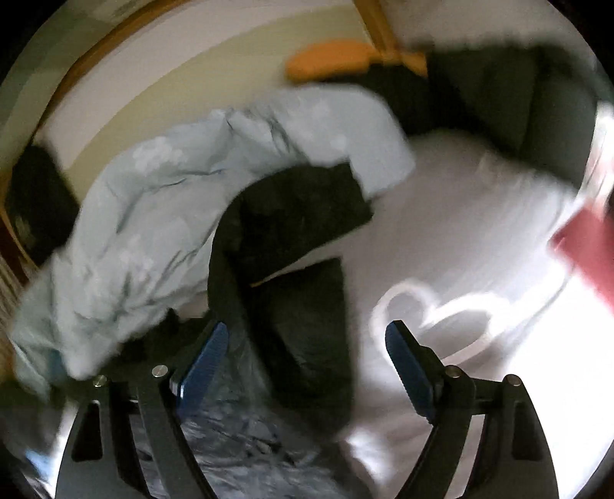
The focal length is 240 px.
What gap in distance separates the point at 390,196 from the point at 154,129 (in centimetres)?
83.3

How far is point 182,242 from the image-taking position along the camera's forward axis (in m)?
0.336

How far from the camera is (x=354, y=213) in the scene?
13.36 inches

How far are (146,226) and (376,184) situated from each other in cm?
40.7

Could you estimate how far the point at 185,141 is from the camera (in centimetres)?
40.6

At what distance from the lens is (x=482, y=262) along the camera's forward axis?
0.204m

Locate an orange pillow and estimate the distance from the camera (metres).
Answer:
(330,61), 0.540 metres

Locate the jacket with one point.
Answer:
(292, 238)

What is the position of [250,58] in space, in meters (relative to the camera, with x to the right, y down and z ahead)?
(-0.203, -0.723, 0.607)

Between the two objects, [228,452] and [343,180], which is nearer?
[228,452]

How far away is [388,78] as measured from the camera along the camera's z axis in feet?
1.532

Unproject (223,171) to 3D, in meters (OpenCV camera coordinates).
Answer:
(-0.169, -0.177, 0.438)

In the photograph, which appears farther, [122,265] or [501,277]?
[122,265]

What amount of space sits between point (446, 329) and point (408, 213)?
0.644ft

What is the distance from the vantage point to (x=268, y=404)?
0.514ft

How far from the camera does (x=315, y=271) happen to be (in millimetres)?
262

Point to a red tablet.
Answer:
(583,246)

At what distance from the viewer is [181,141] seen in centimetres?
40.2

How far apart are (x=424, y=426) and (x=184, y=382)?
0.166 metres
